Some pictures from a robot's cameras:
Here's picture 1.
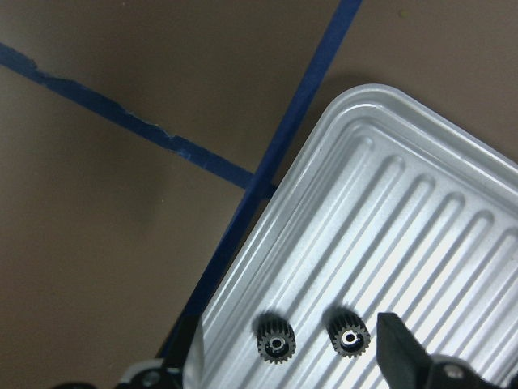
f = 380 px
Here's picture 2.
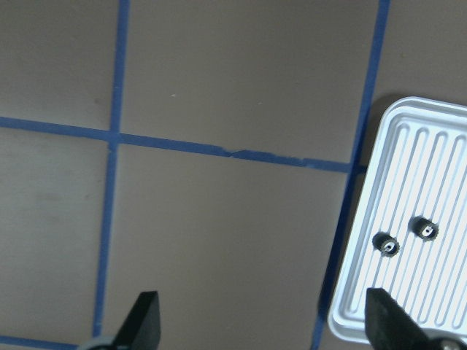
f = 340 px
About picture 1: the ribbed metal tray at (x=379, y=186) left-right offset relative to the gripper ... right: 2.1 in
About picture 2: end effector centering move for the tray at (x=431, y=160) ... right: 7.2 in, up: 2.0 in
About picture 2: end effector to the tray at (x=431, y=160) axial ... 7.2 in
